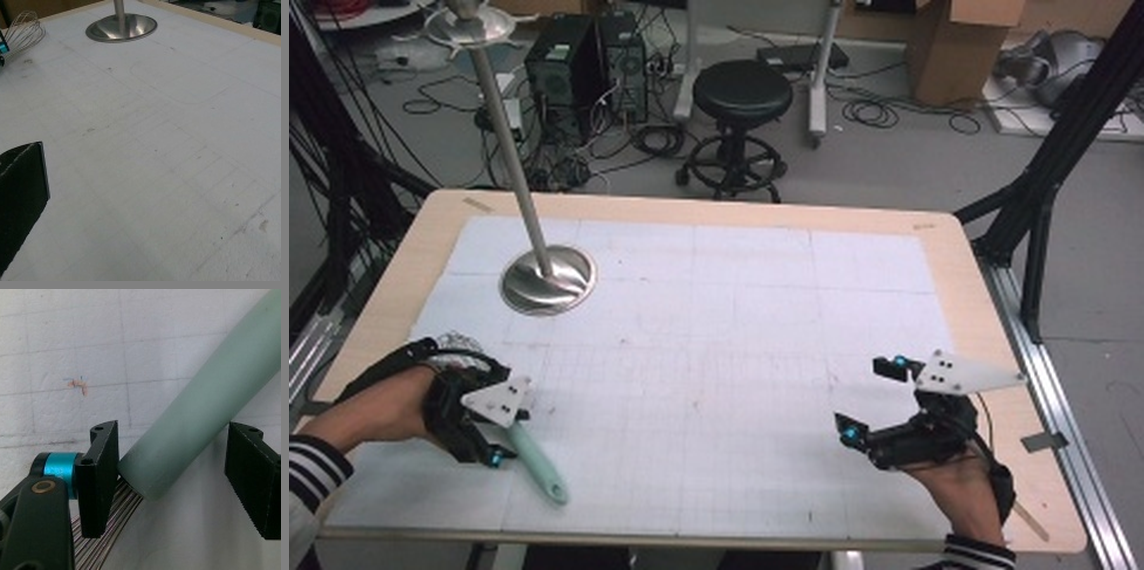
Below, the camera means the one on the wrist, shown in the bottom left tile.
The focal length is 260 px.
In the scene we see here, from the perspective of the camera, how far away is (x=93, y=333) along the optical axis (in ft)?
0.404

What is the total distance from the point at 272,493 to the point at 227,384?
1.55 inches

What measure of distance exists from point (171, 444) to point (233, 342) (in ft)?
0.144

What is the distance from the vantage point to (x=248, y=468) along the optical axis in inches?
3.02

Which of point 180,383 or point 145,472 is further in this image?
point 180,383

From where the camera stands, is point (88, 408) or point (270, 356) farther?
point (88, 408)

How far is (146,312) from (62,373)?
5.0 cm

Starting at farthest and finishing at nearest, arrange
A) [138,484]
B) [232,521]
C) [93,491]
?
[232,521] > [138,484] > [93,491]

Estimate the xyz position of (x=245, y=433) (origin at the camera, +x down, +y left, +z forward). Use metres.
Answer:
(0.001, -0.034, 0.082)

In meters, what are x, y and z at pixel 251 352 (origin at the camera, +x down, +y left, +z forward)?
(-0.026, -0.038, 0.086)

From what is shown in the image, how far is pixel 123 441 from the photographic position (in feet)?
0.399

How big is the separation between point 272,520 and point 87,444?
85mm

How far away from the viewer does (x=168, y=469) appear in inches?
3.51

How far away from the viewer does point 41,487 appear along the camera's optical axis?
0.212 feet

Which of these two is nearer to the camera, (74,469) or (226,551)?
(74,469)

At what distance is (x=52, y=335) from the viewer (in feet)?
0.411

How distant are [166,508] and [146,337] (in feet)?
0.267

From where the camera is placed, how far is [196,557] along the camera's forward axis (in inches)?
4.64

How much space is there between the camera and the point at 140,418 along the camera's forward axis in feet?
0.396

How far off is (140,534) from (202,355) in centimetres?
8.9

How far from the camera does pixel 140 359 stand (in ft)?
0.396

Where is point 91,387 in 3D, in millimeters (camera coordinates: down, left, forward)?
(-20, 23, 123)

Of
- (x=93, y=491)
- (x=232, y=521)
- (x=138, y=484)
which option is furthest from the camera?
(x=232, y=521)
